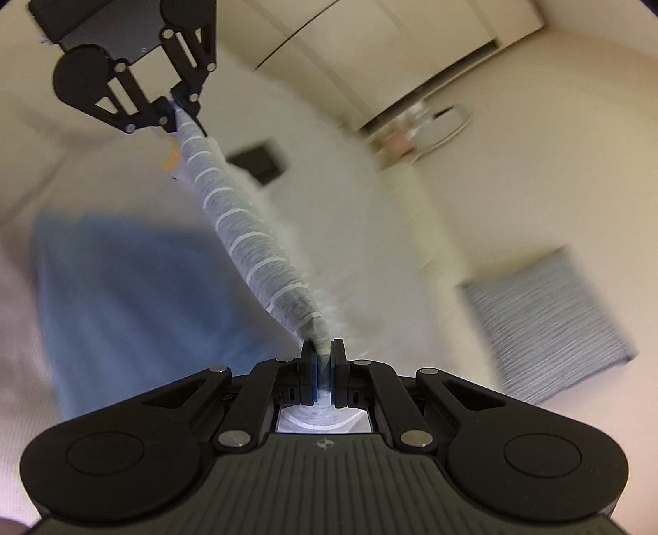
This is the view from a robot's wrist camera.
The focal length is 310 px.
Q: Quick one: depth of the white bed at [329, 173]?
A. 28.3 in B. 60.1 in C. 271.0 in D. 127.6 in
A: A
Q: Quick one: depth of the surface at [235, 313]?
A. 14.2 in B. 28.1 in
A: A
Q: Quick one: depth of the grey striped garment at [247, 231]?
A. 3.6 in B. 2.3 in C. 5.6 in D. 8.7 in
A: C
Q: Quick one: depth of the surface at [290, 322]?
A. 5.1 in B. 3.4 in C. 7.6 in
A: A
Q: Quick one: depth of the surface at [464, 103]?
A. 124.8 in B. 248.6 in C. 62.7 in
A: C
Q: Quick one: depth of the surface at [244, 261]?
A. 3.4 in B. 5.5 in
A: B
